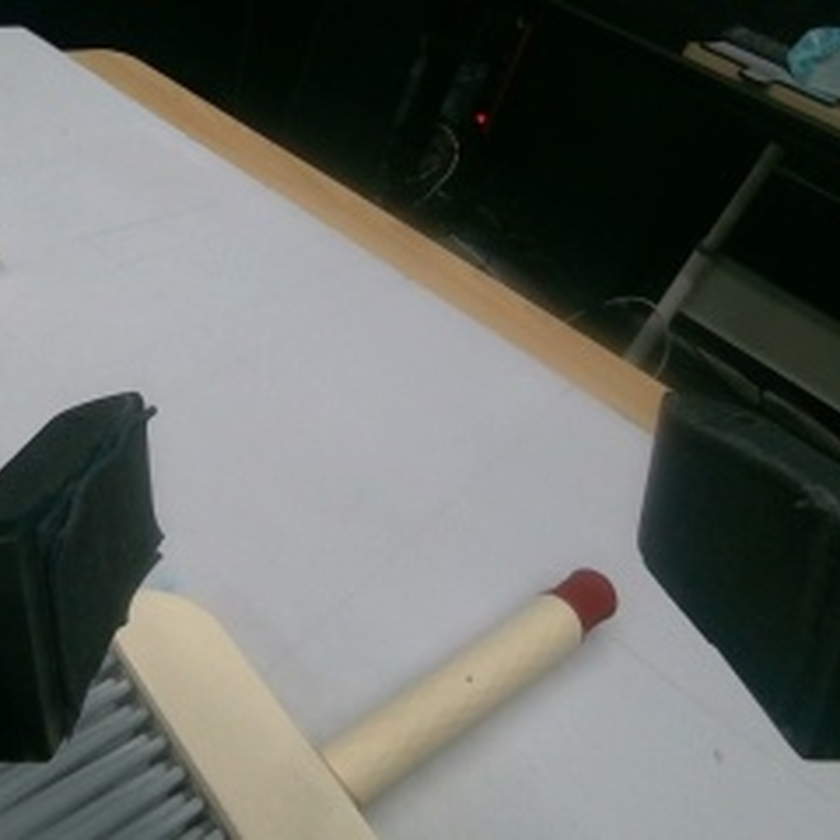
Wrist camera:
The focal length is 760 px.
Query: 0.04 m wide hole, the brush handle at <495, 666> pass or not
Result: yes
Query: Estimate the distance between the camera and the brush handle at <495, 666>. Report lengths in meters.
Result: 0.250 m
